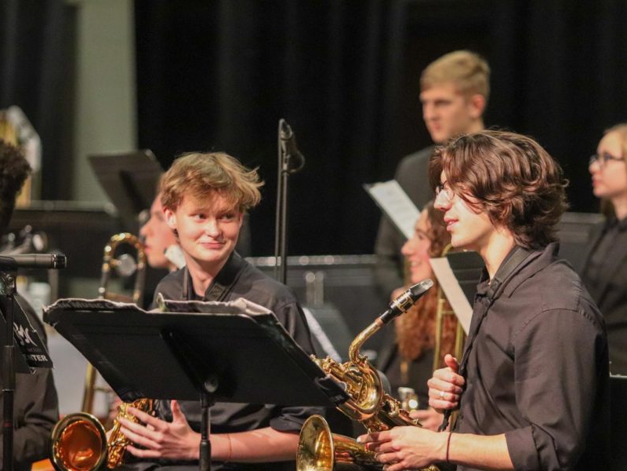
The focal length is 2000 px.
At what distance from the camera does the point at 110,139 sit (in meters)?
16.8

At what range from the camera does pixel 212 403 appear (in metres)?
5.08

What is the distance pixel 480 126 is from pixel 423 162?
34 cm

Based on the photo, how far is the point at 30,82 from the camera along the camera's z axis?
16629mm

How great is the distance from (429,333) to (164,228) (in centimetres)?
148

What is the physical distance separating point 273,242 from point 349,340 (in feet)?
15.0

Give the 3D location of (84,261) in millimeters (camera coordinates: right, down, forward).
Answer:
(-1600, 178, 13963)

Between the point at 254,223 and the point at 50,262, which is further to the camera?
the point at 254,223

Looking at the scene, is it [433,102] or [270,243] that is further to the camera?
[270,243]

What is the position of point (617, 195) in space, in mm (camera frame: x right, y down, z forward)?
(1361, -177, 8935)

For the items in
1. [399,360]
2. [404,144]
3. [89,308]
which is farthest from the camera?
[404,144]

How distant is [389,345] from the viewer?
8554 millimetres

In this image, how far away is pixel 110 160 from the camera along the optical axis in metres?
10.0

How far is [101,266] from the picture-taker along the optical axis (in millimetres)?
13924

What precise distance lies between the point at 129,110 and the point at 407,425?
11.1 metres

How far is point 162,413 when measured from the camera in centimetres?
615

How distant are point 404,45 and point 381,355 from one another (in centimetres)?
525

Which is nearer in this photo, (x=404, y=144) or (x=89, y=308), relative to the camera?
(x=89, y=308)

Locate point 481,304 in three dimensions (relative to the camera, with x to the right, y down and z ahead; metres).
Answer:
(0.43, 0.18, 5.16)

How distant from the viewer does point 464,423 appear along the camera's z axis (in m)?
5.12

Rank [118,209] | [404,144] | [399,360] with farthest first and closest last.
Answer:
[404,144] > [118,209] > [399,360]

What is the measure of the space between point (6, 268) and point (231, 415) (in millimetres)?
1052

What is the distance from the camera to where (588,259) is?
358 inches
